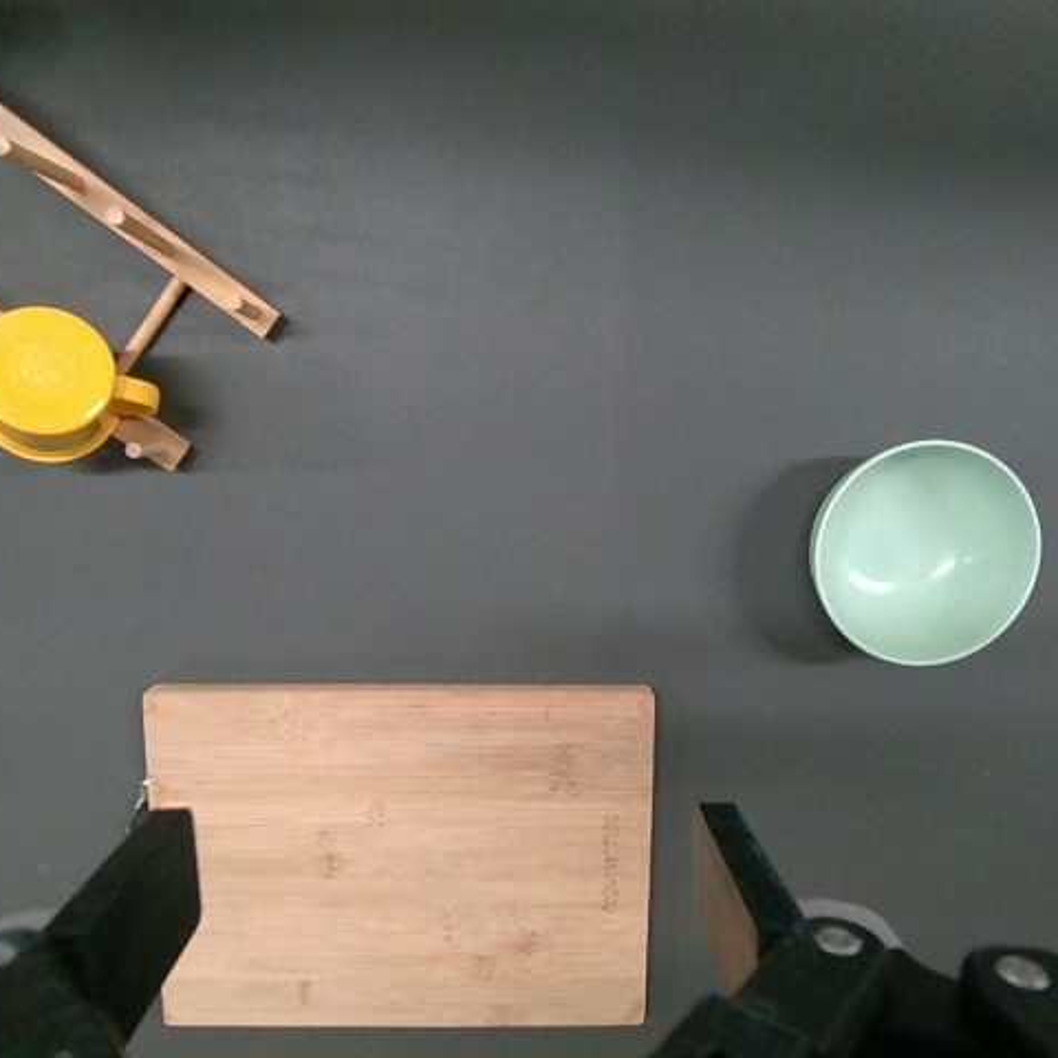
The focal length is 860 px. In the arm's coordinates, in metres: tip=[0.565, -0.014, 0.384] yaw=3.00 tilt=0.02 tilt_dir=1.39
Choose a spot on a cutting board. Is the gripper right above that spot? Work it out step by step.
Cutting board: pixel (424, 854)
Where the gripper would land: (488, 569)
Offset right in the picture ≈ -0.047 m
Offset up in the picture ≈ -0.189 m
Picture right, in the arm's axes = (cos(yaw), sin(yaw)) = (cos(3.00), sin(3.00)) = (-0.990, 0.141)
Picture up, in the arm's axes = (-sin(yaw), cos(yaw)) = (-0.141, -0.990)
Move = offset right · picture right + offset up · picture up = -0.047 · (-0.990, 0.141) + (-0.189) · (-0.141, -0.990) = (0.073, 0.180) m
New position = tip + move = (0.565, -0.014) + (0.073, 0.180) = (0.638, 0.166) m
Length of the move = √(0.073² + 0.180²) = 0.194 m
Lined up (within 0.02 m)? 0.194 ≥ 0.02, so no
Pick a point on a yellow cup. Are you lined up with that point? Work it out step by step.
Yellow cup: pixel (51, 397)
Where the gripper would land: (488, 569)
Offset right in the picture ≈ -0.219 m
Offset up in the picture ≈ 0.109 m
Picture right, in the arm's axes = (cos(yaw), sin(yaw)) = (cos(3.00), sin(3.00)) = (-0.990, 0.141)
Picture up, in the arm's axes = (-sin(yaw), cos(yaw)) = (-0.141, -0.990)
Move = offset right · picture right + offset up · picture up = -0.219 · (-0.990, 0.141) + 0.109 · (-0.141, -0.990) = (0.201, -0.139) m
New position = tip + move = (0.565, -0.014) + (0.201, -0.139) = (0.766, -0.153) m
Length of the move = √(0.201² + (-0.139)²) = 0.244 m
Lined up (within 0.02 m)? 0.244 ≥ 0.02, so no
